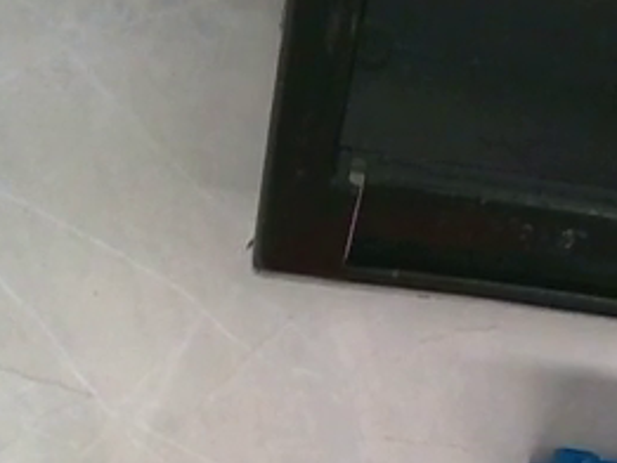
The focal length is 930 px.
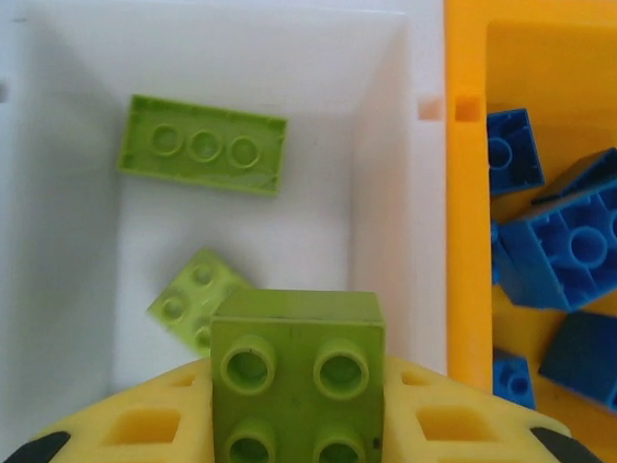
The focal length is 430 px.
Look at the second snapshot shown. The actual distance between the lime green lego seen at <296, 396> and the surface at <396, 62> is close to 9.3 cm.
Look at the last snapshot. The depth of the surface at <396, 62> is 12.1 cm.
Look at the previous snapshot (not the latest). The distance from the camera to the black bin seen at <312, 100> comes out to 14.2 cm.
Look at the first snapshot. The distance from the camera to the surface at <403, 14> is 19.5 cm.
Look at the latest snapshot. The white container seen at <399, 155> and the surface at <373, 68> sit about 4.2 cm from each other.
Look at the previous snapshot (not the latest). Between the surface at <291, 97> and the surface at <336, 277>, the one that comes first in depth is the surface at <291, 97>.
